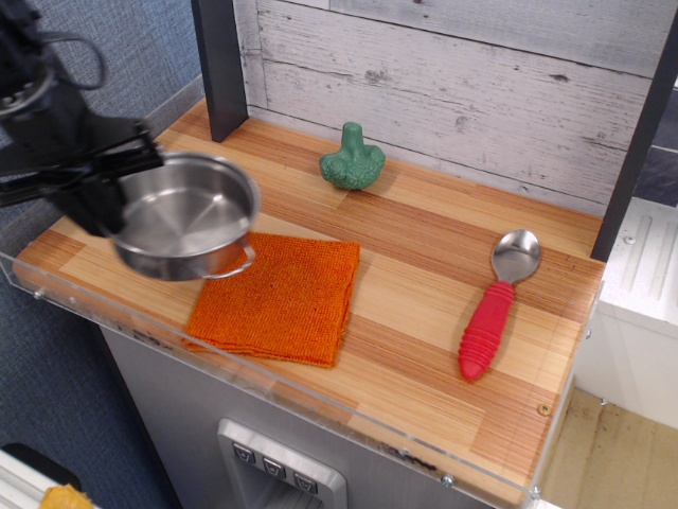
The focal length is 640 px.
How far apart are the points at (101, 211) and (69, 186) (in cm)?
3.9
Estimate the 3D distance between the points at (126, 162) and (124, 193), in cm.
4.3
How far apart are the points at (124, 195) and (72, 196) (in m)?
0.04
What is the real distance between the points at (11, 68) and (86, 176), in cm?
7.7
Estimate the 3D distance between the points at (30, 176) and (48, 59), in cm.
7.3
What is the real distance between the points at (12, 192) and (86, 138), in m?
0.06
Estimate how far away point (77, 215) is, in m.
0.38
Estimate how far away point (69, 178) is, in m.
0.37
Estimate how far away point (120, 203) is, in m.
0.38
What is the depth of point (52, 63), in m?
0.34
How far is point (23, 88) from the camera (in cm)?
31.0
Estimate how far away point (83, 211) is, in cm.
37.9
